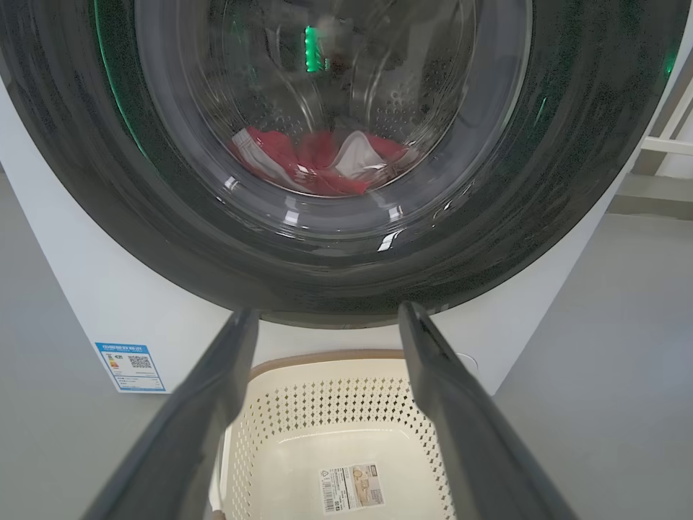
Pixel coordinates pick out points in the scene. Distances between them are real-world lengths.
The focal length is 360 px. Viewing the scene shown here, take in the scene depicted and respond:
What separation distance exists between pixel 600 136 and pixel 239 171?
0.317m

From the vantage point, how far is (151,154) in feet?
0.906

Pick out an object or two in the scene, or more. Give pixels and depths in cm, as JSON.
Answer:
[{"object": "clothes", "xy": [318, 162], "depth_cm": 39.4}]

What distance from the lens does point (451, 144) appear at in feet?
1.092

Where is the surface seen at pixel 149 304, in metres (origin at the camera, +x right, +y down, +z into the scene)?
(-0.218, 0.050, 0.383)

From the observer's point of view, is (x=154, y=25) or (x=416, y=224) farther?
(x=416, y=224)

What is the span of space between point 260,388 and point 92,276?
222 millimetres

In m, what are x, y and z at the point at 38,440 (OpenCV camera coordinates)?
(-0.398, 0.234, 0.433)

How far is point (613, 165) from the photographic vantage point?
268mm

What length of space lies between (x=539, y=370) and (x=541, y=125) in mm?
486

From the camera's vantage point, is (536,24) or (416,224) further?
(416,224)

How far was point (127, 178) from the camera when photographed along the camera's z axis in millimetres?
272

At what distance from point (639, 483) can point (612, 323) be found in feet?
1.099

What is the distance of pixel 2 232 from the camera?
29.06 inches

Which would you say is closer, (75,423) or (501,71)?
(501,71)

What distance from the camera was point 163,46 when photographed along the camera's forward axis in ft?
0.850

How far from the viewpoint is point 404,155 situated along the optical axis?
0.379 meters

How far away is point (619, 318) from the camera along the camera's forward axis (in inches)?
28.73
